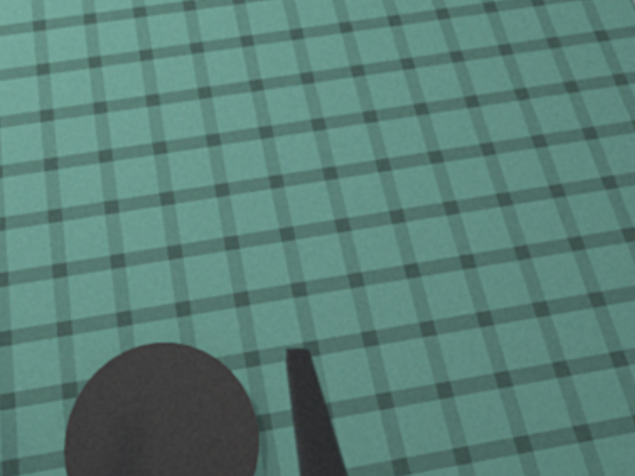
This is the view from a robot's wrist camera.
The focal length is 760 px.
Measured from the fingertips, the coaster near (x=162, y=436) is 242 millimeters away.
Relative to the end effector, the surface at (x=461, y=390) falls on the right.
Relative to the camera, the surface at (x=132, y=265) sits at a depth of 414 millimeters.
Depth-wise, along the approach, the surface at (x=461, y=390) lies in front of the fingers by 181 millimeters.
